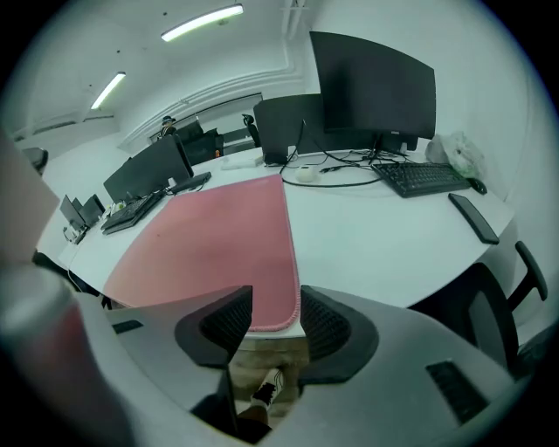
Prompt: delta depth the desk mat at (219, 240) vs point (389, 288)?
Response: Roughly 0.111 metres.

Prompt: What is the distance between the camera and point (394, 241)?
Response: Roughly 0.158 metres.

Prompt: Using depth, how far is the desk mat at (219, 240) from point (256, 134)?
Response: Roughly 2.172 metres.

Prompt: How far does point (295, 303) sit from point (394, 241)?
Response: Roughly 0.166 metres.

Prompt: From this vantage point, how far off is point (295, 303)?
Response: Roughly 0.130 metres.

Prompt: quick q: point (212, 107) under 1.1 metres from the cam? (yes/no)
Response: No.

